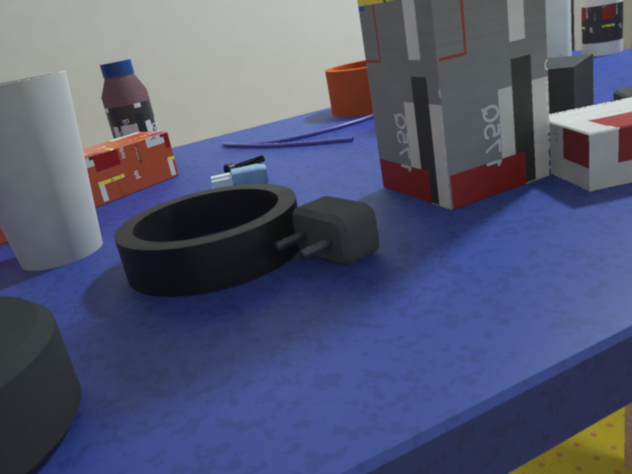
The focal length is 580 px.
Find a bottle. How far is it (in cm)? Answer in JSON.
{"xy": [126, 100], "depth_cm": 56.0}
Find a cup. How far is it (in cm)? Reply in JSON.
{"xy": [44, 174], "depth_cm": 31.8}
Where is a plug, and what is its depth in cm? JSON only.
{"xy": [333, 231], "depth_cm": 26.0}
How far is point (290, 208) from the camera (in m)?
0.29
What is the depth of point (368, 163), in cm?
43.0
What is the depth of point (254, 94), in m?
0.93
